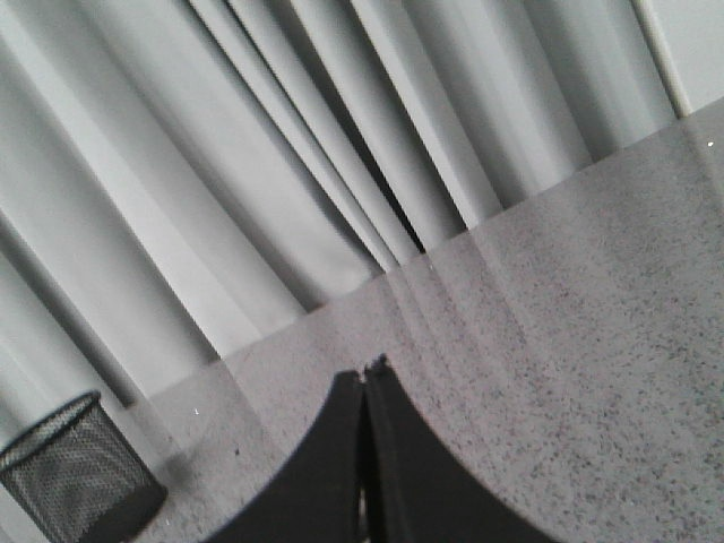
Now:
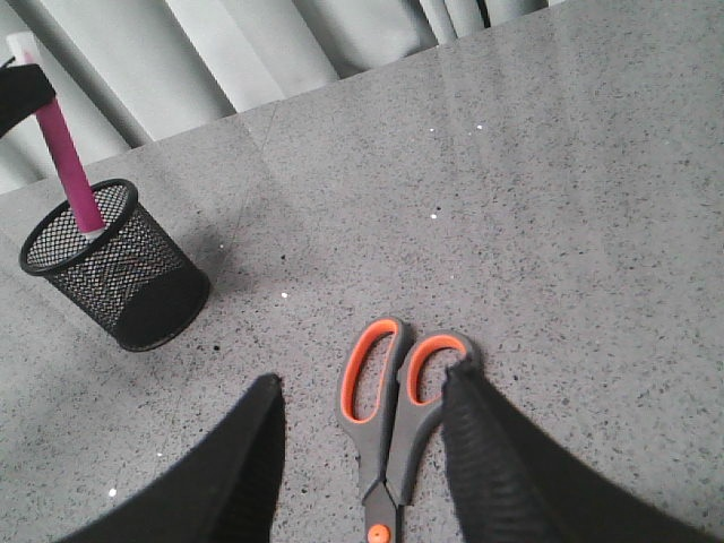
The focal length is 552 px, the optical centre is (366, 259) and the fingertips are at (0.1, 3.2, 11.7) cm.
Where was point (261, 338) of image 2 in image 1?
[204, 526]
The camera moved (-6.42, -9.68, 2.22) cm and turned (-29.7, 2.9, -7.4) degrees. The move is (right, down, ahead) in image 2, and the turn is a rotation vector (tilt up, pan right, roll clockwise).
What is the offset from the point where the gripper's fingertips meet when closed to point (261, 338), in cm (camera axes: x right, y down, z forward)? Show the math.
Same point in image 1: (204, 526)
Lens distortion: small
Without the rotation = (204, 526) rotated by (29.7, -2.9, 7.4) degrees = (176, 201)
Disparity in y = 201 - 338 = -137 px
Pixels from centre = 201 - 259 = -58 px
Depth = (focal length · move down - pixels from centre · move ahead) / disparity = (552 · (-9.68) - (-58) · 2.22) / (-137) = (-5343.36 - (-128.76)) / (-137) = -5214.6 / (-137) = 38.1 cm
Right of the camera = (x - centre x) · depth / focal length = (261 - 366) · 38.1 / 552 = -7.2 cm
Down from the camera = (y - centre y) · depth / focal length = (338 - 259) · 38.1 / 552 = 5.5 cm
From the fingertips = (right, down, depth) - fingertips = (-7.2, 5.5, 38.1) - (0.1, 3.2, 11.7) = (-7.3, 2.3, 26.4) cm
Between the fingers? no
